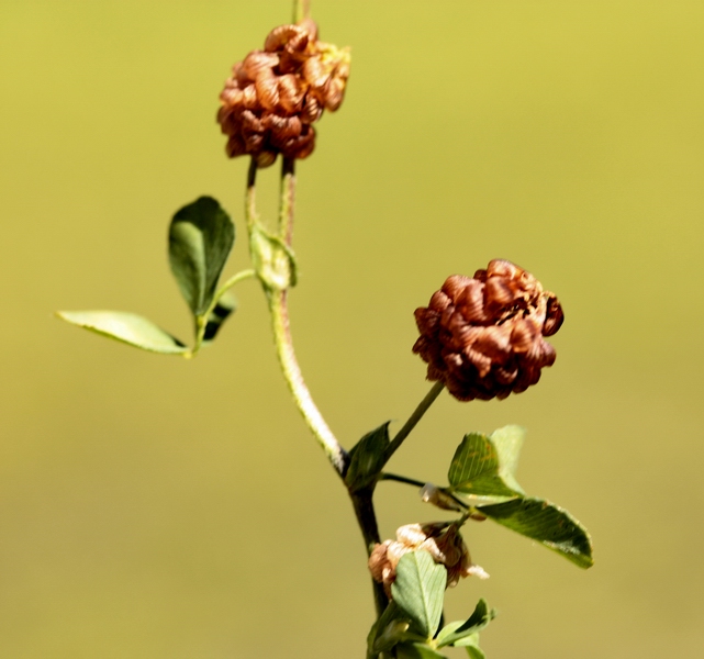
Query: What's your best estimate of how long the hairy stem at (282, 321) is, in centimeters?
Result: about 2.4cm
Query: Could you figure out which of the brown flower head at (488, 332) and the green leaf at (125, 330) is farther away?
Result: the green leaf
